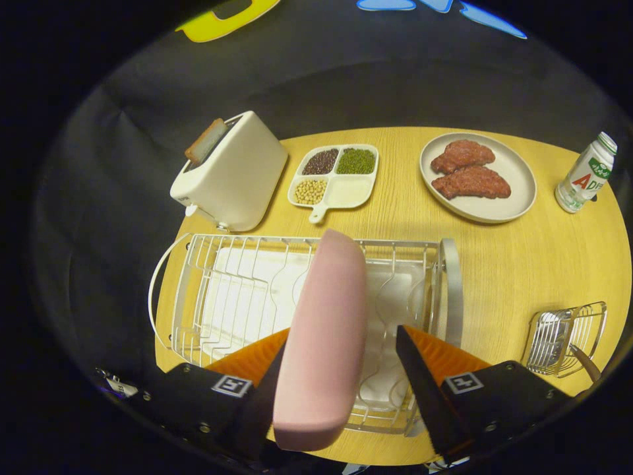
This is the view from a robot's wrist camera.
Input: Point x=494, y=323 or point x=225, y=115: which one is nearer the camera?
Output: point x=494, y=323
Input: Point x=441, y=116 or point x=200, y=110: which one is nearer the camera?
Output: point x=441, y=116
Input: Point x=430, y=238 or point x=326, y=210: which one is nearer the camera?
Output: point x=430, y=238
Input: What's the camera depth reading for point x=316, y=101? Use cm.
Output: 40.2
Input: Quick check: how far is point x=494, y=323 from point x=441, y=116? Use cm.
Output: 47.6
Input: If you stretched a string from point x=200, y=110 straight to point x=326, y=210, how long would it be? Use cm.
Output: 51.0
